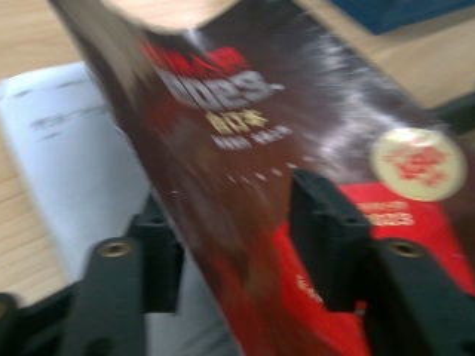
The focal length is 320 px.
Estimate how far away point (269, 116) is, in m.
0.20
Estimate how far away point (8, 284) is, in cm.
13.6
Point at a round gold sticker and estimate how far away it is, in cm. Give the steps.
Position in the image: (417, 159)
Endpoints: (371, 164), (465, 164)
Apparent size = 465 − 371 = 94 px
Actual size ≈ 5.2 cm
Distance = focal length × actual size ÷ apparent size = 320 × 5.2 ÷ 94 = 17.7 cm
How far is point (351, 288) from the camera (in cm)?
7.5
